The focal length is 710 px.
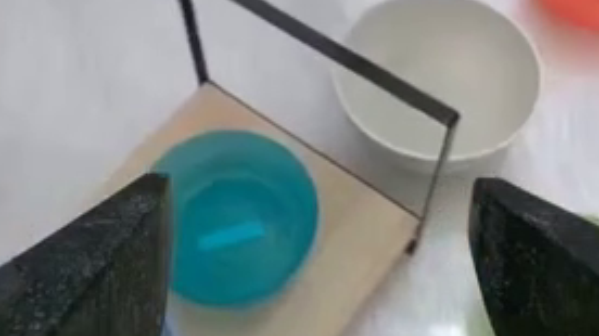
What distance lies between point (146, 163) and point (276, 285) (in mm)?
143

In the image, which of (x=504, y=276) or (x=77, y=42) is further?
(x=77, y=42)

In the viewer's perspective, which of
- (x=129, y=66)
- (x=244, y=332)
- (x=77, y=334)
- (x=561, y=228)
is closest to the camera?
(x=77, y=334)

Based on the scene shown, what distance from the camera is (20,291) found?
70 mm

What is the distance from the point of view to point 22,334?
62 mm

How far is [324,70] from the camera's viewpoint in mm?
623

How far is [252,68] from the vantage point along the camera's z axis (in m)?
0.627

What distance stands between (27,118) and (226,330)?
281 mm

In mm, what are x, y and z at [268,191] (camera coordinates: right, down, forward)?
(-23, 15, 494)

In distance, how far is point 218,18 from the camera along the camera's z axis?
2.157ft

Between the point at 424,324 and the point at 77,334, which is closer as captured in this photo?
the point at 77,334

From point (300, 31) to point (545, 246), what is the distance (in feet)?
1.110

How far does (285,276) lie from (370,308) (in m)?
0.090

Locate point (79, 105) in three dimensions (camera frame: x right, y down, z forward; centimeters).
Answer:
(-19.6, -5.6, 61.4)

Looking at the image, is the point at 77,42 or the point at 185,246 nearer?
the point at 185,246

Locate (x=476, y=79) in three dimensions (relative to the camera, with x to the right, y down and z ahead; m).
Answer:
(0.143, -0.074, 0.580)

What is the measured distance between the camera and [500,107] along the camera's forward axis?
0.560m

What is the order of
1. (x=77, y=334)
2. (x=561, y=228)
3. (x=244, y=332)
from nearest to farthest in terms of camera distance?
(x=77, y=334) < (x=561, y=228) < (x=244, y=332)

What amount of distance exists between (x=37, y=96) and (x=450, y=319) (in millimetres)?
395

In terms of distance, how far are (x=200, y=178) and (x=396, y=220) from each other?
0.138 meters

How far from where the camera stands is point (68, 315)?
66mm

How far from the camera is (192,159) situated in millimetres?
483

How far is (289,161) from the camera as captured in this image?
475mm
